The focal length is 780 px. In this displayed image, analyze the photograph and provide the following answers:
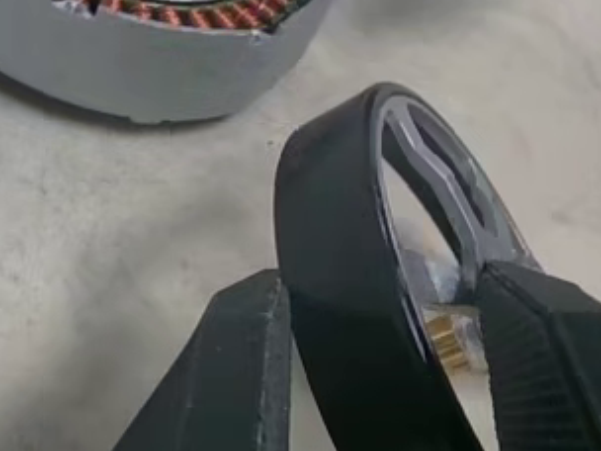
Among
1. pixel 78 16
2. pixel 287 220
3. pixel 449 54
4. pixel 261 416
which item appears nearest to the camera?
pixel 261 416

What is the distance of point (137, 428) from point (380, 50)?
0.505 feet

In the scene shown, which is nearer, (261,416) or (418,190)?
(261,416)

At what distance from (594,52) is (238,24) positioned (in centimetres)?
15.0

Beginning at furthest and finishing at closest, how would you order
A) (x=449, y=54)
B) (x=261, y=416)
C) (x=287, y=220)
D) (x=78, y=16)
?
(x=449, y=54) > (x=78, y=16) > (x=287, y=220) > (x=261, y=416)

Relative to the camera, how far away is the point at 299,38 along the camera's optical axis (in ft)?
0.527

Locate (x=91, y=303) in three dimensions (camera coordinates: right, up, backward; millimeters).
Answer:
(-34, -13, -126)

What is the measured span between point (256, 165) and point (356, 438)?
0.081 metres

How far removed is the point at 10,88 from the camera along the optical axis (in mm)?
146

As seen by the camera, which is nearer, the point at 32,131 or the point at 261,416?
the point at 261,416

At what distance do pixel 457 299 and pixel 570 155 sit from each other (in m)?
0.113

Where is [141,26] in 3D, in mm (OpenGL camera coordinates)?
(-27, 34, -133)

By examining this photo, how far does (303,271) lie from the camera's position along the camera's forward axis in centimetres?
9.6

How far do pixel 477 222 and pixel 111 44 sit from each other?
0.230ft

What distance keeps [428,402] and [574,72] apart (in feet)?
0.599

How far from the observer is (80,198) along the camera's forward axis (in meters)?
0.137

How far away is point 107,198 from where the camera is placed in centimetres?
14.0

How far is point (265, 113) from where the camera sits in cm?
17.1

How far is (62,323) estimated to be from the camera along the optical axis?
121 mm

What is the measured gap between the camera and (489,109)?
208mm

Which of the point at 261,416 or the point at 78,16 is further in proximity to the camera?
the point at 78,16

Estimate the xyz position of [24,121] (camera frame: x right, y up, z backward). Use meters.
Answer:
(-0.051, 0.019, -0.143)

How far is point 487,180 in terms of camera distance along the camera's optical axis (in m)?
0.143
